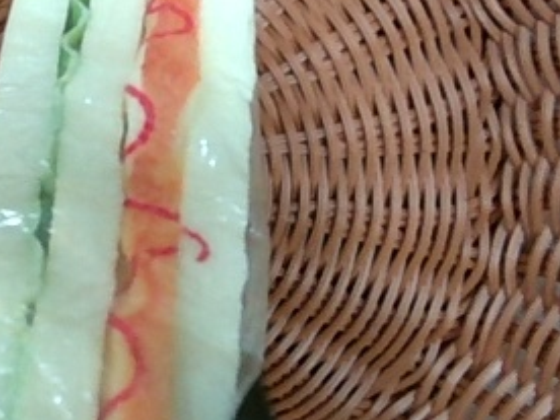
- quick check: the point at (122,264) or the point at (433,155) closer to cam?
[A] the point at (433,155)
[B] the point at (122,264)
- [B] the point at (122,264)
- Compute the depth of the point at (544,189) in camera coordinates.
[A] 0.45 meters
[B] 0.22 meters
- [B] 0.22 meters
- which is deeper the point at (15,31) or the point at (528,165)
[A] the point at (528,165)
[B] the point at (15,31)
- [A] the point at (528,165)
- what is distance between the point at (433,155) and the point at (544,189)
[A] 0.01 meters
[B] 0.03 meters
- [B] 0.03 meters
